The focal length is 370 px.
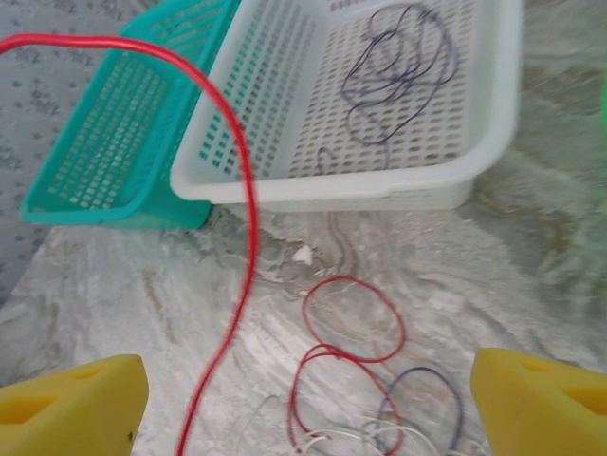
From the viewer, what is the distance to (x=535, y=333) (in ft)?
0.757

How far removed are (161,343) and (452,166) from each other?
337 millimetres

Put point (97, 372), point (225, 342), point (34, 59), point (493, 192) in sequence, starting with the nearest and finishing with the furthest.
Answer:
point (97, 372)
point (493, 192)
point (225, 342)
point (34, 59)

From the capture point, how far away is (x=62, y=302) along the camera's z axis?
0.519 metres

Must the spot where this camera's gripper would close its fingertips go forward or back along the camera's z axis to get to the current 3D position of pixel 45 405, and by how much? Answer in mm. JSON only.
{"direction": "back", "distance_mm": 24}

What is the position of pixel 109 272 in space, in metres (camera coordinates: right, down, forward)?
(-0.260, 0.058, 0.491)

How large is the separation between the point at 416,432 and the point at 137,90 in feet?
1.951

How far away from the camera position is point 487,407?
0.088 meters

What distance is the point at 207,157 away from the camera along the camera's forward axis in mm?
342

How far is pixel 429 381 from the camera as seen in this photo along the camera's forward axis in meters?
0.249

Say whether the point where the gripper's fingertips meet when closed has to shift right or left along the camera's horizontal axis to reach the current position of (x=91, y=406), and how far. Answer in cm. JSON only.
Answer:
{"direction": "left", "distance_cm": 4.3}

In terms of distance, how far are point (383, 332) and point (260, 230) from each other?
0.557 ft

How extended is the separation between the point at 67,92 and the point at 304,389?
69.9 cm

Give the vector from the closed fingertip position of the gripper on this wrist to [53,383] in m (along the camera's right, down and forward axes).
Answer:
(-0.052, -0.004, -0.018)

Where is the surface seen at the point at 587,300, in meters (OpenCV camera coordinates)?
(0.173, 0.044, 0.224)

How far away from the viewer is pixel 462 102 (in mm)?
323

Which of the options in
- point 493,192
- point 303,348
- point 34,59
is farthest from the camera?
point 34,59

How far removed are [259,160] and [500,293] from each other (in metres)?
0.256

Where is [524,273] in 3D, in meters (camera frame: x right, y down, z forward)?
(0.149, 0.030, 0.248)

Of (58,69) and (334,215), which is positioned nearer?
(334,215)

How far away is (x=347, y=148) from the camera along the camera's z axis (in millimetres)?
368

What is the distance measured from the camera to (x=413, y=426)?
0.242m

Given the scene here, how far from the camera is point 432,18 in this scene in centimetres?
38.6

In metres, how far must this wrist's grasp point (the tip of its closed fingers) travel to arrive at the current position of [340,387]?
0.203

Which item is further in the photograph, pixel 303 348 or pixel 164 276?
pixel 164 276

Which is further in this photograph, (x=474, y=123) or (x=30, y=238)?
(x=30, y=238)

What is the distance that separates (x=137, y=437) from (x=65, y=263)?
329 millimetres
